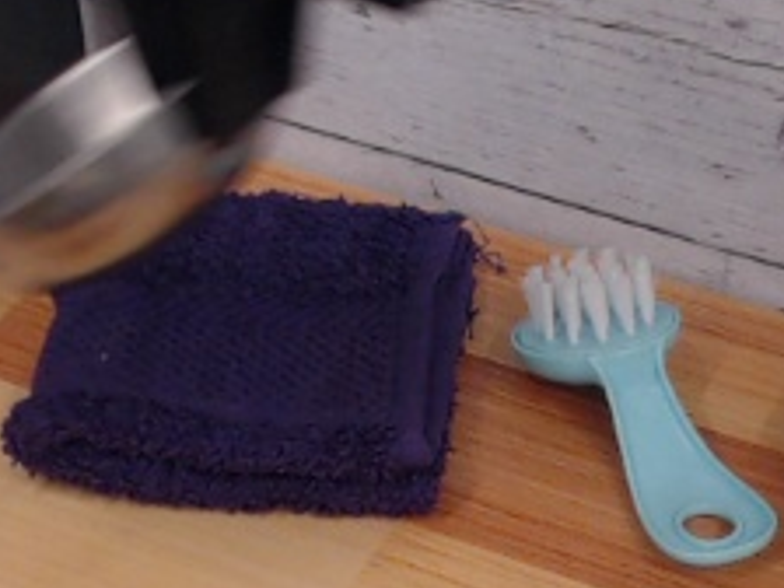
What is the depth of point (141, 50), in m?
0.414
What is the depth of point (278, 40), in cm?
42.1
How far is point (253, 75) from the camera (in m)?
0.420
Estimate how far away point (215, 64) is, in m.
0.401
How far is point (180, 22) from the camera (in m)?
0.399
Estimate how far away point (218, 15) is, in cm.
39.2
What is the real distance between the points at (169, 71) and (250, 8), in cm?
3.5
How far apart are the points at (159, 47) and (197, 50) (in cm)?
1.9
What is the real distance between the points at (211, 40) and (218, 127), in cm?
2.1
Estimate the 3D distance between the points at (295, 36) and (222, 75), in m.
0.023
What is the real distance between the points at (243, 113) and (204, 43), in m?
0.019
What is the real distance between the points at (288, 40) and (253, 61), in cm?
0.9
